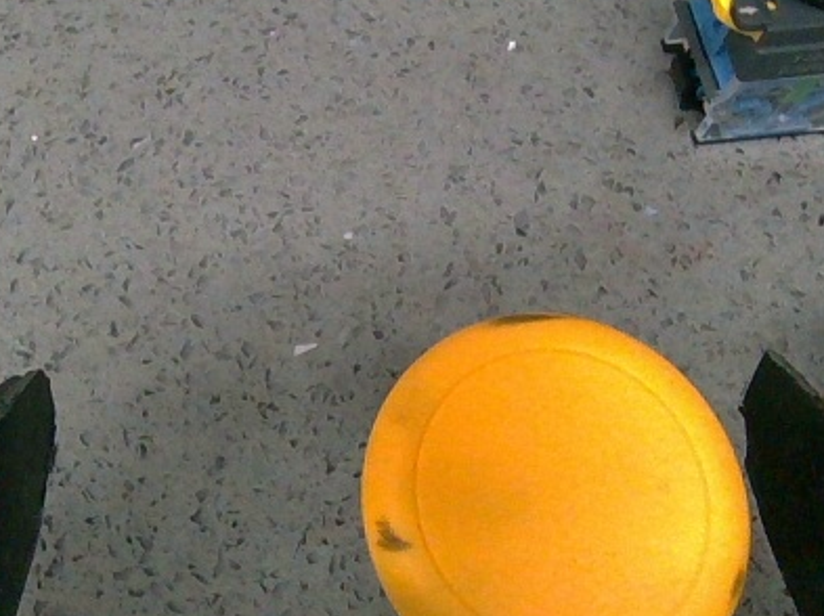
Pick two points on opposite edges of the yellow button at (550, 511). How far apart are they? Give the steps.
Actual size ≈ 3.8 cm
Endpoints: (363, 511), (747, 511)
Size in the image = 747 − 363 = 384 px
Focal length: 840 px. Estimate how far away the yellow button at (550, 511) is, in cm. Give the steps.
Depth = focal length × actual size / size in the image = 840 × 3.8 / 384 = 8.3 cm
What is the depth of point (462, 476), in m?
0.084
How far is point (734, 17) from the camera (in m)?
0.154
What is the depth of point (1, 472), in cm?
8.5
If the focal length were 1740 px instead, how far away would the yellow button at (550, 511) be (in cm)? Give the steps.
Depth = focal length × actual size / size in the image = 1740 × 3.8 / 384 = 17.2 cm
